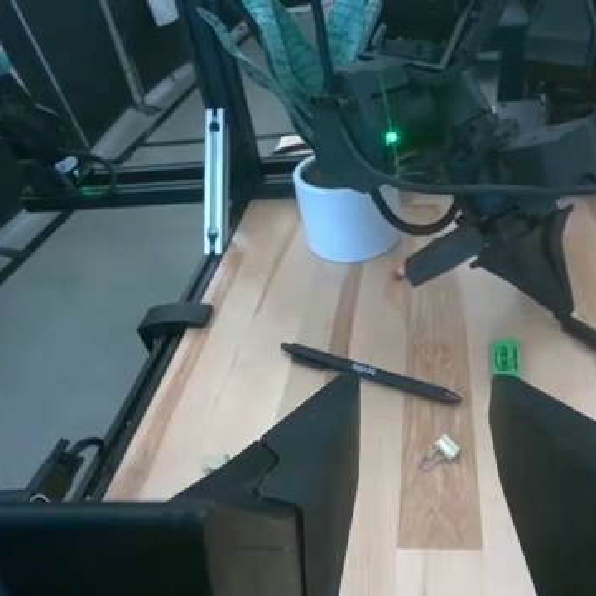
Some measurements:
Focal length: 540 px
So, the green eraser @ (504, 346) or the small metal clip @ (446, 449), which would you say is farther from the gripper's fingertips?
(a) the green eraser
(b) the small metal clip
a

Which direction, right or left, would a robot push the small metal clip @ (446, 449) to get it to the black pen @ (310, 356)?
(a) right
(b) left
b

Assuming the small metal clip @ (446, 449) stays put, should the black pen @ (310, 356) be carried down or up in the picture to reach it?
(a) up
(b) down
b

